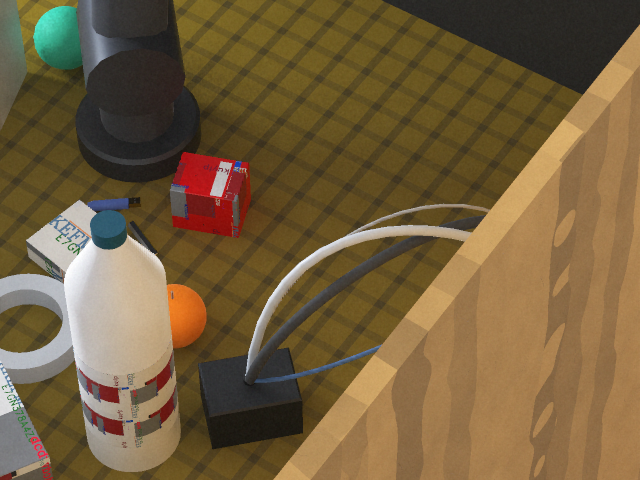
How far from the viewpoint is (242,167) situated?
2.387 m

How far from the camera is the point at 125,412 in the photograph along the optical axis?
7.081 ft

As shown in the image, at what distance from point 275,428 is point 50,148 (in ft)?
1.415

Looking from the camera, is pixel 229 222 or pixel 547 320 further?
pixel 229 222

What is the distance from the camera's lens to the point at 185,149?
2.445 metres

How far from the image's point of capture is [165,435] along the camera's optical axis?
2.214m

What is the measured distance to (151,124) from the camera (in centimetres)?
242.5

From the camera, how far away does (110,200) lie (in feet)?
7.958

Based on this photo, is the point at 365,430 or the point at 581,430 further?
the point at 581,430

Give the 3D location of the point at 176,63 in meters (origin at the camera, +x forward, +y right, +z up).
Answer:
(2.336, -0.139, 0.171)

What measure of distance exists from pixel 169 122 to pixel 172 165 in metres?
0.044

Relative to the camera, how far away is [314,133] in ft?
8.175

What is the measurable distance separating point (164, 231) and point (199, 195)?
0.227 feet

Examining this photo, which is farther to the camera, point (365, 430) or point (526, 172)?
point (526, 172)

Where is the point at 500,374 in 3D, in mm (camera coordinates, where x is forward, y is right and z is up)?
(1817, 136, -101)

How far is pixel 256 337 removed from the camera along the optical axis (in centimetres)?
217.1

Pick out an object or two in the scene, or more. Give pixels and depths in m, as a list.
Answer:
- bottle (123, 348): 2.084 m
- plug (115, 204): 2.423 m

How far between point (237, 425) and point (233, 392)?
0.031 meters
